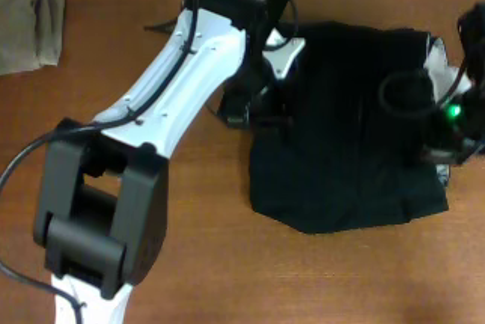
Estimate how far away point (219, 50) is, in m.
0.613
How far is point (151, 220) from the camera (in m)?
0.527
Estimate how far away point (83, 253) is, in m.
0.541
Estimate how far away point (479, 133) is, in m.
0.757
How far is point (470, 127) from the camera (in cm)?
75.6
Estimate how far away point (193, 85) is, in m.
0.581
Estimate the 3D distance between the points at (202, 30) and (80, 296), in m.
0.251
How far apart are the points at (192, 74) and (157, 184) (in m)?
0.117
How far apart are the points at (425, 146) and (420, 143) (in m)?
0.009
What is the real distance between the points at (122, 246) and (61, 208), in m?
0.057
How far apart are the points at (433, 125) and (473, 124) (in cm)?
5.4
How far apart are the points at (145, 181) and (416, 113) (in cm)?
39.7
